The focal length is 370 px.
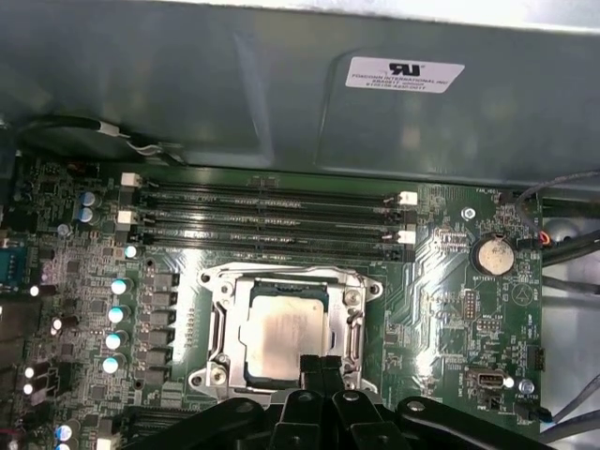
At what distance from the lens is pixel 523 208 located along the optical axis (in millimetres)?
212

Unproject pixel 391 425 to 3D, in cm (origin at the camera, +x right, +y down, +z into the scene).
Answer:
(2.4, 4.9, 9.3)

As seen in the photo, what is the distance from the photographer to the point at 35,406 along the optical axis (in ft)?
0.644

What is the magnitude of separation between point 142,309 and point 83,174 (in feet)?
0.276

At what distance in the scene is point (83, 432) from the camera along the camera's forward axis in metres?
0.198

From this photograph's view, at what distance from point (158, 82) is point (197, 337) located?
135 millimetres

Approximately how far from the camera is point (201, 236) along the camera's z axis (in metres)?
0.208

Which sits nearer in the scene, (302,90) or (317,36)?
(317,36)

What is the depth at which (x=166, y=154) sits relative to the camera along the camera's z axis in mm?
206

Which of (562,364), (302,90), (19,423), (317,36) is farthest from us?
(562,364)

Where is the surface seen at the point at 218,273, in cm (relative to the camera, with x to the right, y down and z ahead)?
(-4.3, 2.4, 20.3)

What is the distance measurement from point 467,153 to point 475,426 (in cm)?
11.4

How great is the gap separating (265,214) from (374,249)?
0.209 ft

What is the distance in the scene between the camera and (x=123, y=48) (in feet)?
0.342

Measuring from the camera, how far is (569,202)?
0.227 metres

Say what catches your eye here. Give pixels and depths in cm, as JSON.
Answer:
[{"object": "cpu cover", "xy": [281, 277], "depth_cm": 20.5}]

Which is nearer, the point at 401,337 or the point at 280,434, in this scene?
the point at 280,434

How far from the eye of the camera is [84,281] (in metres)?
0.205
